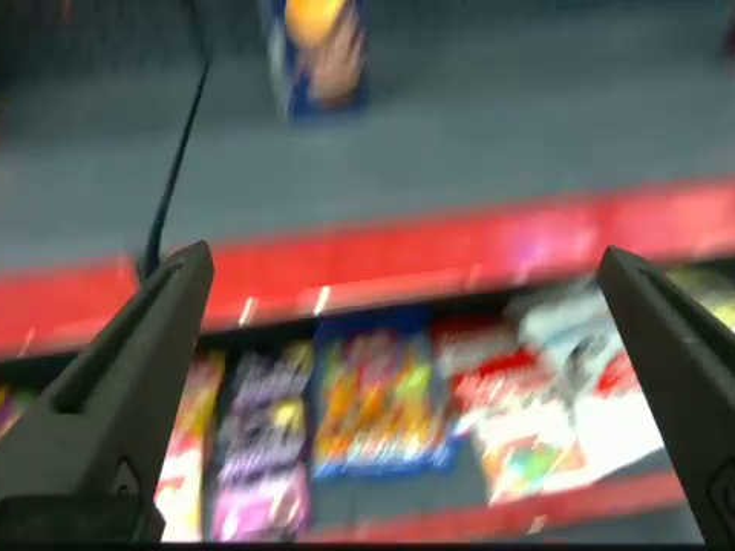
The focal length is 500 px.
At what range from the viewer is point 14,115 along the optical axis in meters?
0.442

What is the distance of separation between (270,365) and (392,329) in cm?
17.9

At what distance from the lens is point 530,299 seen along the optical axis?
735 mm

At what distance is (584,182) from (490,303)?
49.6 centimetres

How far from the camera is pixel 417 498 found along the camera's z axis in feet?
1.863

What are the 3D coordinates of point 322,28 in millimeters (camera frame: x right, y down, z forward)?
(-29, -157, 322)

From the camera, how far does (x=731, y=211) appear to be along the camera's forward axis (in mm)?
286

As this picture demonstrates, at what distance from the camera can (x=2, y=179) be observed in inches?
13.81

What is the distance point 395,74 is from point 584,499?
51.3 centimetres

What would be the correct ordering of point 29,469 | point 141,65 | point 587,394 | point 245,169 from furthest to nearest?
1. point 587,394
2. point 141,65
3. point 245,169
4. point 29,469

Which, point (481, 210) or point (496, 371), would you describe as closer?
point (481, 210)

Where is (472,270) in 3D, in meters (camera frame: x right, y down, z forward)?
(0.059, -0.003, 0.281)

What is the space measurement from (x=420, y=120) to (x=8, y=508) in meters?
0.344

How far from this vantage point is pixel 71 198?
0.321 meters

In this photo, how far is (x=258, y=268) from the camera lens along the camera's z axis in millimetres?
272

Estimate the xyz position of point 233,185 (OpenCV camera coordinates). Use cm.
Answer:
(-8.4, -5.5, 31.5)

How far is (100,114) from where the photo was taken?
424 millimetres

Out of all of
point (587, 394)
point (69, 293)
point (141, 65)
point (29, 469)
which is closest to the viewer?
point (29, 469)

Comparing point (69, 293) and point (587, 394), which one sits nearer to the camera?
point (69, 293)

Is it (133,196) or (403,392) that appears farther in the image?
(403,392)

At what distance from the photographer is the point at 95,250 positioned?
0.899 ft

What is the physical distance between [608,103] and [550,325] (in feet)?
1.215

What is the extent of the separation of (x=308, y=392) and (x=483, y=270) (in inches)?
17.24
